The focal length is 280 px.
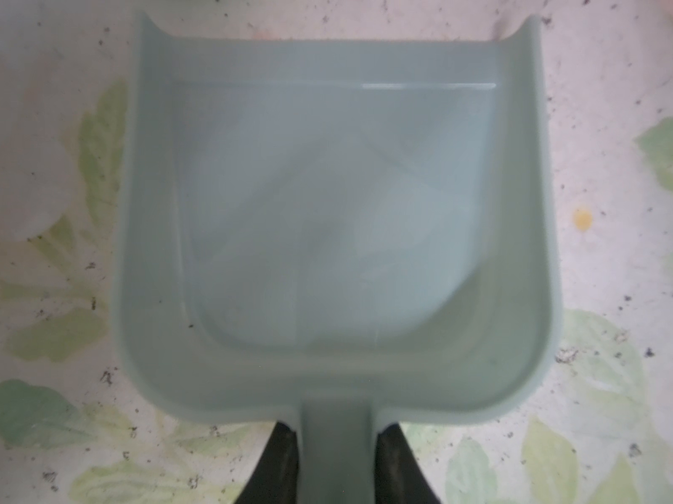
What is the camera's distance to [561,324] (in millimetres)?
112

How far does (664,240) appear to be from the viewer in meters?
0.11

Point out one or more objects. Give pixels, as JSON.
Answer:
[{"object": "dustpan", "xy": [337, 218]}]

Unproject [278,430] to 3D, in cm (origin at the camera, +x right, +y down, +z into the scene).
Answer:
(-1.4, 4.1, 7.2)

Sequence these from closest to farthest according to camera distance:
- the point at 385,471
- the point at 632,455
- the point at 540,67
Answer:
the point at 385,471 < the point at 540,67 < the point at 632,455

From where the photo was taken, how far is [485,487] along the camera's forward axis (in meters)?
0.13

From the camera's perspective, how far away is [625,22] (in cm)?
9.8

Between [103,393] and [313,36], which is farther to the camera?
[103,393]

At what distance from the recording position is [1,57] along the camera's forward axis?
108mm

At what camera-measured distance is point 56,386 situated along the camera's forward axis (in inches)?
4.96

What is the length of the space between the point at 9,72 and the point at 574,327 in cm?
24.2

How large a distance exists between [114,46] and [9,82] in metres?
0.04

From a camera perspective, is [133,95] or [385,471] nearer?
[385,471]

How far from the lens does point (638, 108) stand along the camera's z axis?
0.335 feet

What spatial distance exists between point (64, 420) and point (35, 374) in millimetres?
23

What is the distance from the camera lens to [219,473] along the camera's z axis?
0.424 feet

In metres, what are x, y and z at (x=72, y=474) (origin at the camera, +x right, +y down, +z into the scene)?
(-0.119, 0.094, 0.132)

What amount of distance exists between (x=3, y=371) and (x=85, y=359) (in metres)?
0.04
